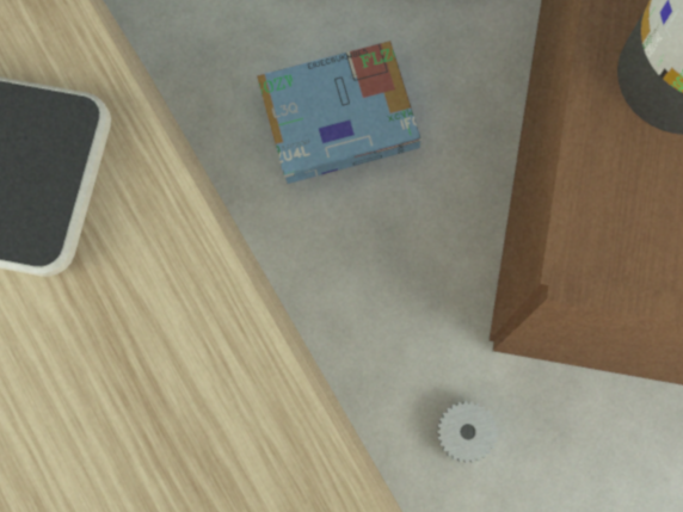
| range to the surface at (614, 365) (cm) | 53.8 |
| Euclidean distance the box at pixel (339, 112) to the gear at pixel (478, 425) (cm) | 23.2 |
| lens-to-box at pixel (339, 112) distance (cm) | 60.0 |
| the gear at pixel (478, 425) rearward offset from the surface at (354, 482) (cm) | 25.8 |
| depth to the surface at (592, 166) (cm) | 39.2 |
